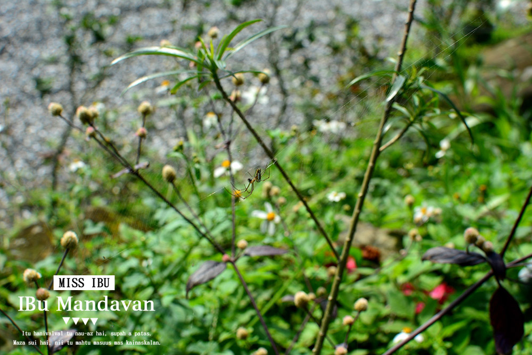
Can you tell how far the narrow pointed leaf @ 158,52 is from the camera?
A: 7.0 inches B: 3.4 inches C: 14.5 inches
C
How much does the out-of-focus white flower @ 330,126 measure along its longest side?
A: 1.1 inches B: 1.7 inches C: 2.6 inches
A
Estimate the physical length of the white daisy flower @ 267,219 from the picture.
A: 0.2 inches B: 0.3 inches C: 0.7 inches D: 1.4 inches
D
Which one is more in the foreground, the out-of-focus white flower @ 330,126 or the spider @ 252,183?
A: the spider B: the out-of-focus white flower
A
